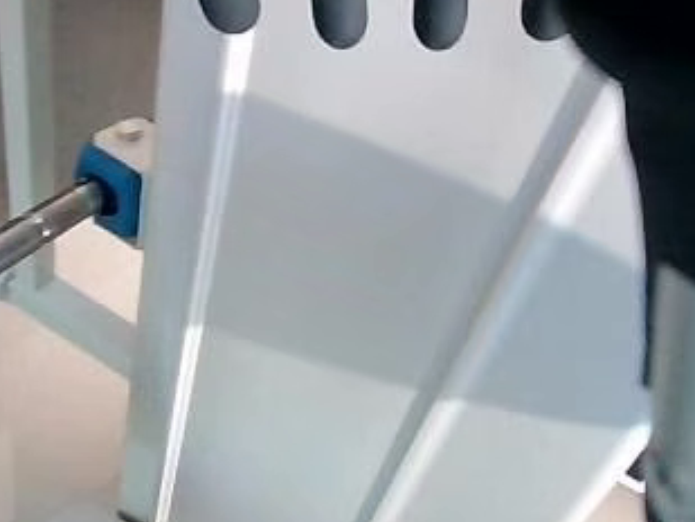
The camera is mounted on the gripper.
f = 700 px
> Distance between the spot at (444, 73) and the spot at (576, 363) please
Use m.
0.102 metres
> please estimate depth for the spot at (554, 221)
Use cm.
20.5 centimetres
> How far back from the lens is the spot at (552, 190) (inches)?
7.9 inches
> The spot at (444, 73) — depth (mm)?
205 millimetres
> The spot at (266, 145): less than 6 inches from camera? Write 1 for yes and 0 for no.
0
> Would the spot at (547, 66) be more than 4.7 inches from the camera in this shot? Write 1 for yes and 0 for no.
1
